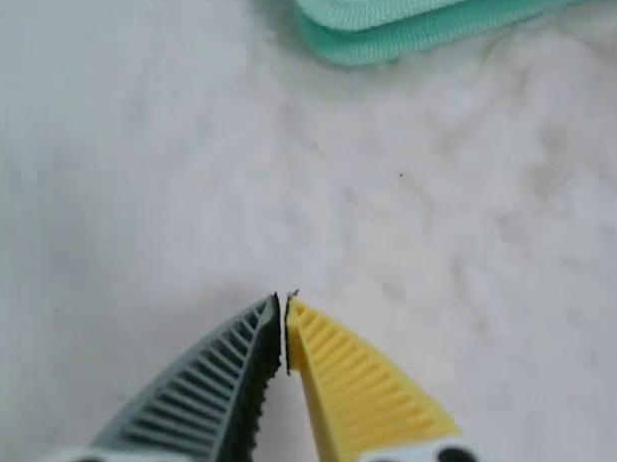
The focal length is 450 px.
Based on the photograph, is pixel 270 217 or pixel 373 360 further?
pixel 270 217

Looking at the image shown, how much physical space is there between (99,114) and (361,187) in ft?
0.343

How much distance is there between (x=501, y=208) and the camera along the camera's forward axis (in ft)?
0.487

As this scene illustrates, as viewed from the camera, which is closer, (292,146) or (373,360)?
(373,360)

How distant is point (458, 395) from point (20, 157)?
0.587ft

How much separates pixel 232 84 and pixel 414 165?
74 mm

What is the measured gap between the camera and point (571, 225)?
143mm

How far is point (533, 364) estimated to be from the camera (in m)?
0.139

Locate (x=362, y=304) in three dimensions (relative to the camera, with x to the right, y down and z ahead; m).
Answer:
(0.018, 0.024, 0.150)

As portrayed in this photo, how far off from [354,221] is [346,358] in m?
0.058

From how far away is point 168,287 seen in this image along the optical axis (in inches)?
6.30

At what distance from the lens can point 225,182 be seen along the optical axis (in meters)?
0.163

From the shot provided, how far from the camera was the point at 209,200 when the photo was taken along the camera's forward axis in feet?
0.535

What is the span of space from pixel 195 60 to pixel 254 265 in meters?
0.082

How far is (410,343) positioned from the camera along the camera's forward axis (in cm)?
14.6

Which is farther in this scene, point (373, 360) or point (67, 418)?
point (67, 418)

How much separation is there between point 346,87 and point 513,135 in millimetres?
59

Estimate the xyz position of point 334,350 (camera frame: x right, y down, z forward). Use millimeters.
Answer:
(6, 29, 111)

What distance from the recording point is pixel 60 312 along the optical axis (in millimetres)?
163

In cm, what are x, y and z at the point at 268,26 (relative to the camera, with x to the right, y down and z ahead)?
(-1.5, -7.7, 17.1)

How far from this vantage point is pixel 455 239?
0.149 m
